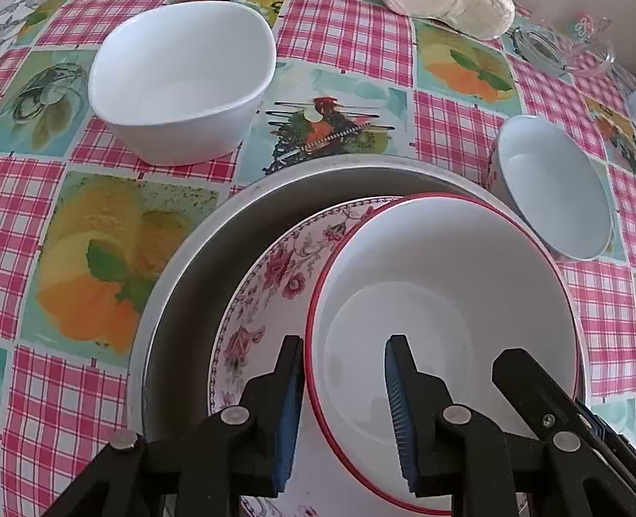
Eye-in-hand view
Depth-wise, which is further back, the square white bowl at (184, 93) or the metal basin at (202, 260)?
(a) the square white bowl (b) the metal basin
a
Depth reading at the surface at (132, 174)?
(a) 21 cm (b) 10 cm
a
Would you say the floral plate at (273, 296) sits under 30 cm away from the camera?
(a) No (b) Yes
b
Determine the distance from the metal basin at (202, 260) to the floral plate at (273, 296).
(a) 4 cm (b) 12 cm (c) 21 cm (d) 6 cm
a
